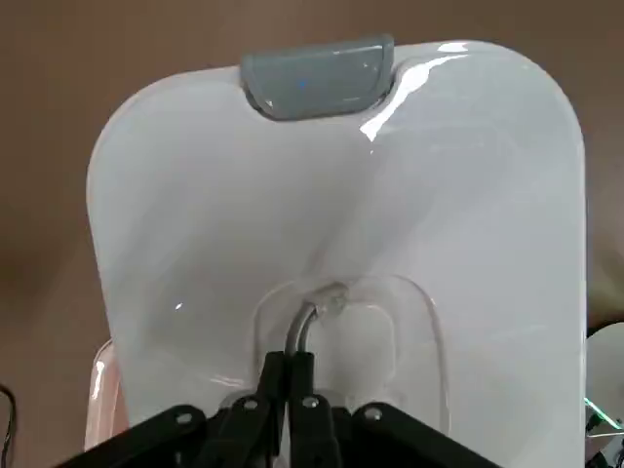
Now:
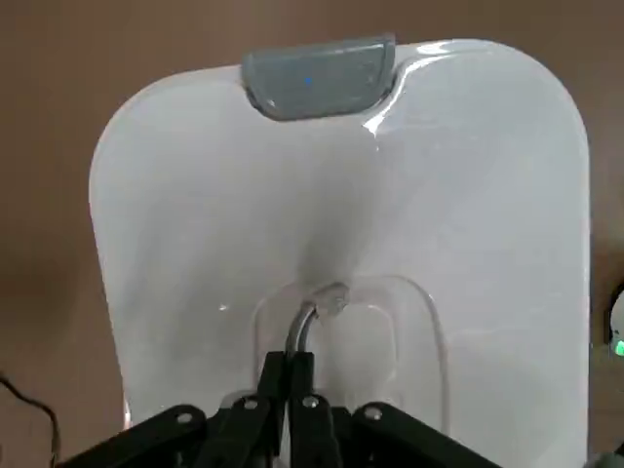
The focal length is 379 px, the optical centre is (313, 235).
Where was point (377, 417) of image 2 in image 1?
on the gripper
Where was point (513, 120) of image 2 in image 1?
[479, 212]
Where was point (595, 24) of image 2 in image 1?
[588, 89]
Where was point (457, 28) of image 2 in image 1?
hidden
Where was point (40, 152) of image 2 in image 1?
[31, 141]
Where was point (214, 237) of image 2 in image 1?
[183, 285]
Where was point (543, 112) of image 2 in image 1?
[508, 209]
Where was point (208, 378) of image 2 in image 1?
hidden
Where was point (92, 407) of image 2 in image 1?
[54, 394]
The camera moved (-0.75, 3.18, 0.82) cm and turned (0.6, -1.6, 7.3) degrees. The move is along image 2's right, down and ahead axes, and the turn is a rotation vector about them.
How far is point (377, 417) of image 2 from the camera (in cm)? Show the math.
Same point in image 1: it moves with the camera, so can't triangulate
Depth by eye ~ 9.9 cm
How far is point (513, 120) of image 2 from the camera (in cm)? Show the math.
Same point in image 1: (479, 212)
Lens distortion: small
Without the rotation = (479, 212) rotated by (-0.6, 1.6, -7.3) degrees = (488, 194)
Shift in y = 194 - 120 = 74 px
Pixels from centre = 194 - 235 = -41 px
Depth = (focal length * move down - pixels from centre * move ahead) / shift = (379 * 3.18 - (-41) * 0.82) / 74 = (1205.22 - (-33.62)) / 74 = 1238.84 / 74 = 16.7 cm
